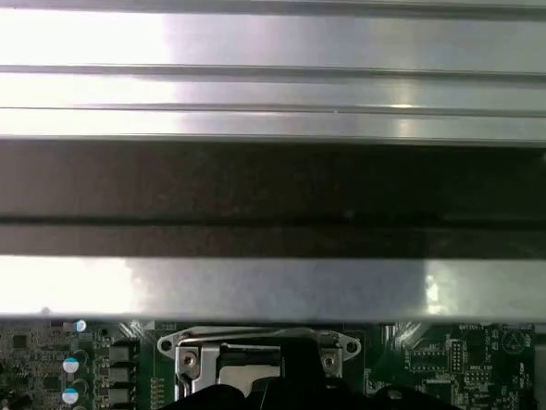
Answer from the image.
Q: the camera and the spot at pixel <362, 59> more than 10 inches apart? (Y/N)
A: N
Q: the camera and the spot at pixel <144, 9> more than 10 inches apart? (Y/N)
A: N
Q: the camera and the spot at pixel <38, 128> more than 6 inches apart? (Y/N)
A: Y
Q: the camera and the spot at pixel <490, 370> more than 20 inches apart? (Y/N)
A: N
